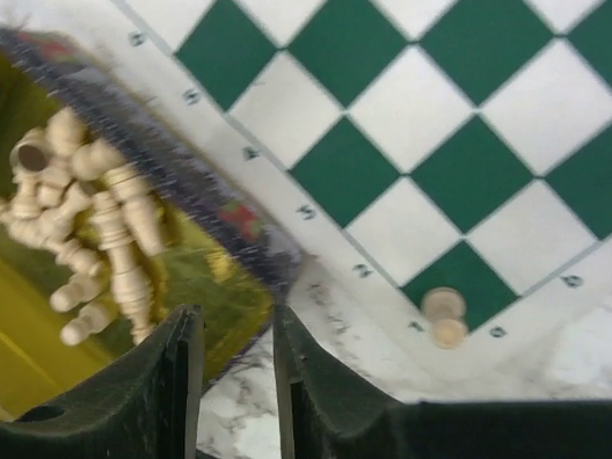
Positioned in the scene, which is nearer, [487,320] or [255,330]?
[255,330]

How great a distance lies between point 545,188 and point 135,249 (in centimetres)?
18.8

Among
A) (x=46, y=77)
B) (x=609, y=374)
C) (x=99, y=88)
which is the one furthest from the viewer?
(x=609, y=374)

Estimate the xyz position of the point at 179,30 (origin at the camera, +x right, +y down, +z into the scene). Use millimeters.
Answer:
(-56, -87, 219)

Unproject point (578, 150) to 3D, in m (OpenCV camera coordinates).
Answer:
(0.105, -0.031, 0.207)

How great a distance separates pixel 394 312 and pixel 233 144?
0.108m

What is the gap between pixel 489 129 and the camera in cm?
21.0

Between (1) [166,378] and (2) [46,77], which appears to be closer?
(1) [166,378]

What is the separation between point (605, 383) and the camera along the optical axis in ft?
0.765

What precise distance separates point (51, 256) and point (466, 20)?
0.752ft

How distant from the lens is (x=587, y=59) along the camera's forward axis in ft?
0.650

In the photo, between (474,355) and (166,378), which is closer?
(166,378)

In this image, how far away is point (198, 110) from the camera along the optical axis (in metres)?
0.227

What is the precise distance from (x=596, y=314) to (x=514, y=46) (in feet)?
0.384

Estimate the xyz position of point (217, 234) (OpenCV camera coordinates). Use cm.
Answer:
(-3.4, 0.2, 18.8)

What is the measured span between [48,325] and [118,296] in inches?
2.72

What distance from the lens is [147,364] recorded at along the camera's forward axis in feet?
0.302

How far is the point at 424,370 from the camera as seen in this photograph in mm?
246

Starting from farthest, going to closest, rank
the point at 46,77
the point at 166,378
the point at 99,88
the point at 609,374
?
the point at 609,374 > the point at 99,88 > the point at 46,77 > the point at 166,378

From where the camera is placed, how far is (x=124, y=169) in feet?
0.728

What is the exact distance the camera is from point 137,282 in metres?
0.241

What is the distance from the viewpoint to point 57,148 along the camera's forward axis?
0.734ft

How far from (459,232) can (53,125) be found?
0.615 feet
